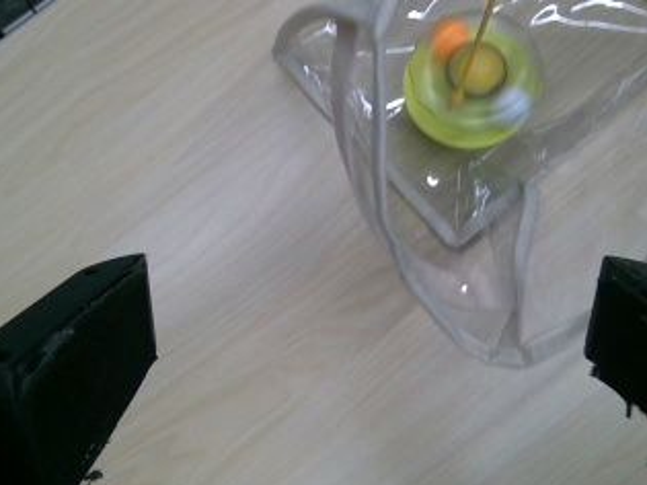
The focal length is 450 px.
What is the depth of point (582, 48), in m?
0.333
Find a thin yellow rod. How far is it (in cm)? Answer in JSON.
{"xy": [457, 97], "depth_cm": 28.0}
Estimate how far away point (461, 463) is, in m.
0.307
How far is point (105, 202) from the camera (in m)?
0.344
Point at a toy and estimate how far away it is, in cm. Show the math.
Pixel: (471, 70)
Edge pixels: (422, 131), (521, 32)
Size in pixels = sqrt((521 - 422)^2 + (131 - 32)^2) = 140 px
Physical size: about 8.8 cm
Depth = focal length * physical size / size in pixels = 450 * 8.8 / 140 = 28.3 cm
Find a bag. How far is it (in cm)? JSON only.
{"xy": [500, 220], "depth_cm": 32.0}
